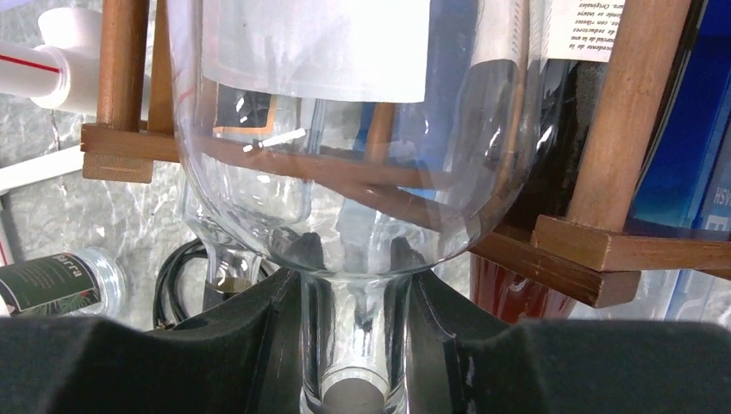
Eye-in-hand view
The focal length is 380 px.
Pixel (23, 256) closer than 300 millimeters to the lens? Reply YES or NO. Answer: NO
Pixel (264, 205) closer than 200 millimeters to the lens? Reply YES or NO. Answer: YES
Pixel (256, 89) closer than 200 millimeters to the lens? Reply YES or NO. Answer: YES
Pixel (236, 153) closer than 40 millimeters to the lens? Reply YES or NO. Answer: NO
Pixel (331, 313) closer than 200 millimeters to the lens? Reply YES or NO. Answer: YES
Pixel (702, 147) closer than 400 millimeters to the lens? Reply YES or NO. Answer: YES
